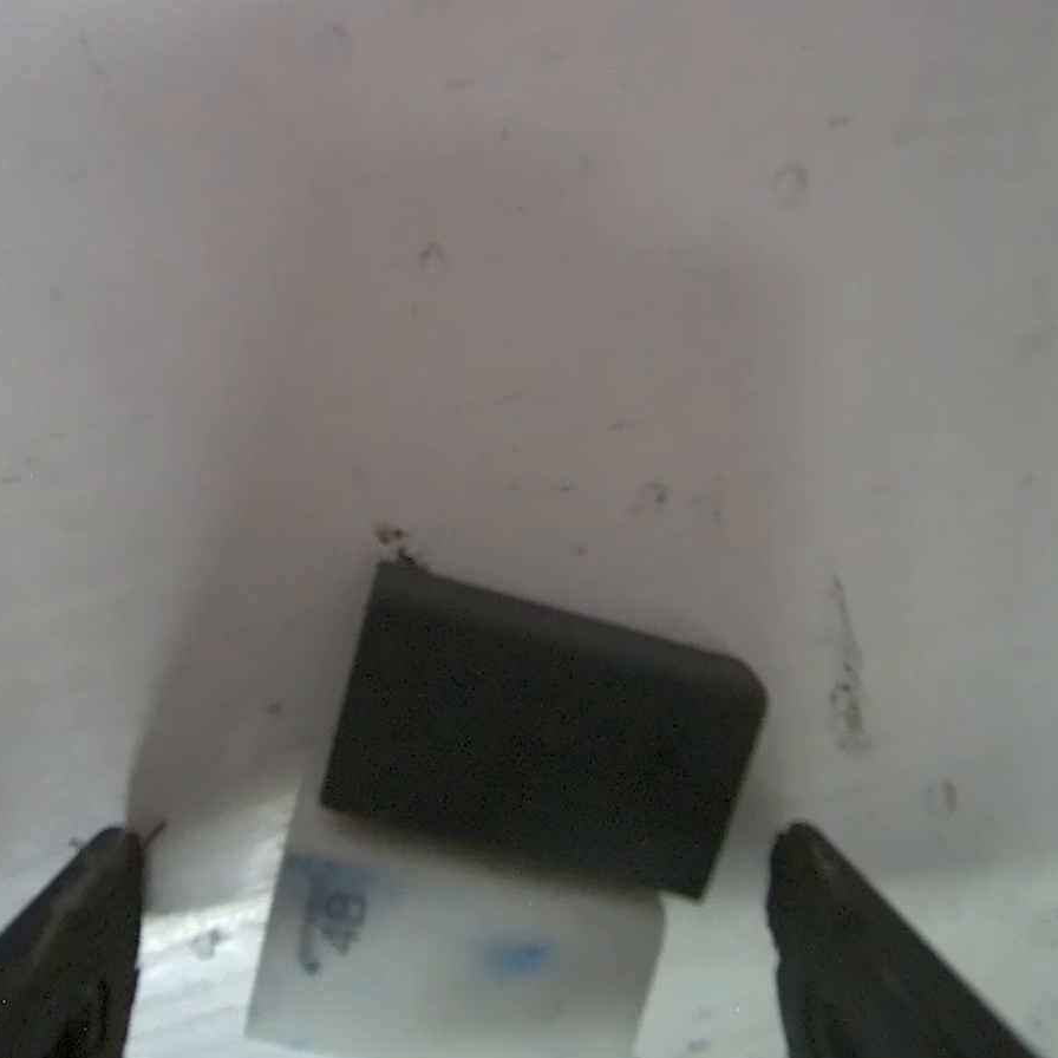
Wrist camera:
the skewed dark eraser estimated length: 1.8 inches.
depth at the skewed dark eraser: 3.5 inches.
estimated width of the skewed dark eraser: 1.1 inches.
